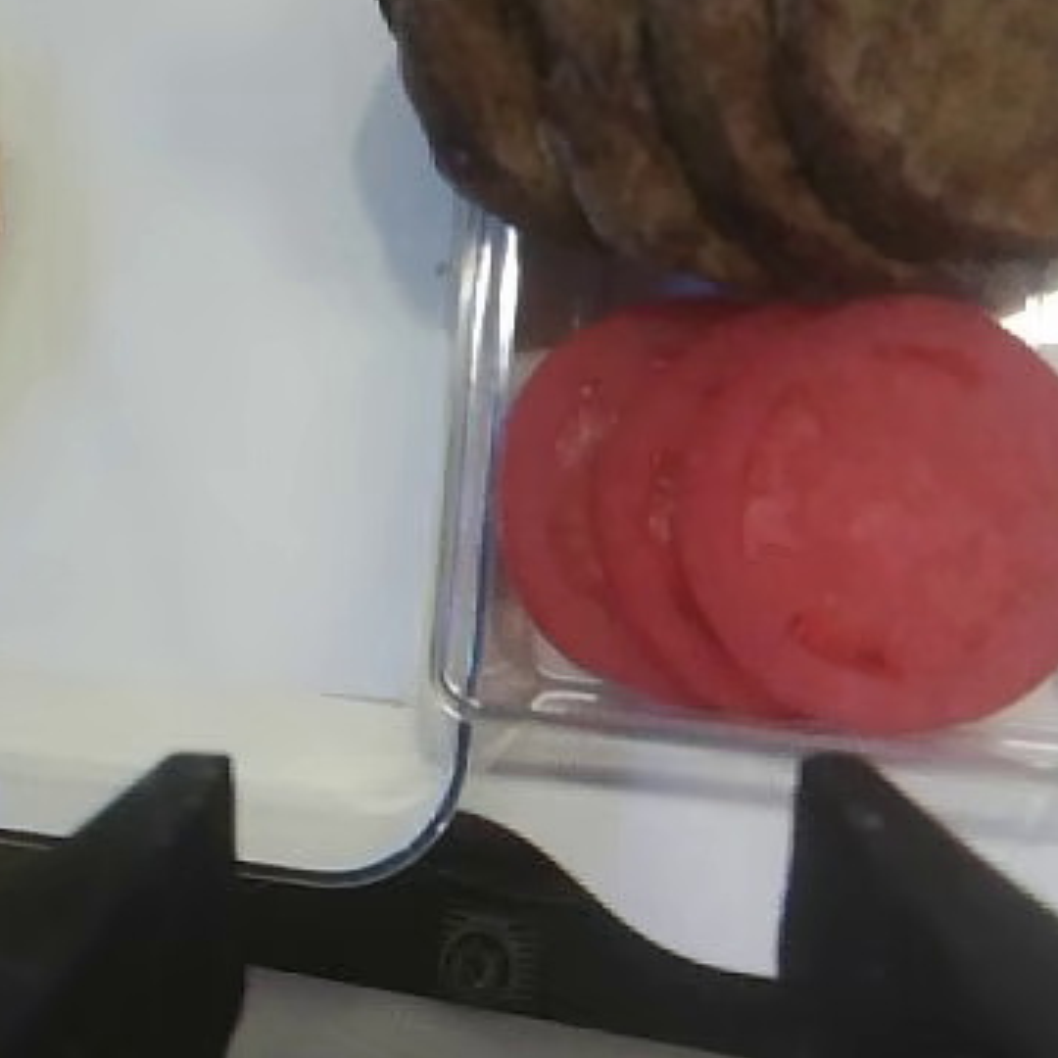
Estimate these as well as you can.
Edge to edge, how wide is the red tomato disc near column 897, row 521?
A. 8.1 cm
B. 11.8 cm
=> A.
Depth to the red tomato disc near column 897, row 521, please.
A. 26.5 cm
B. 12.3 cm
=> A.
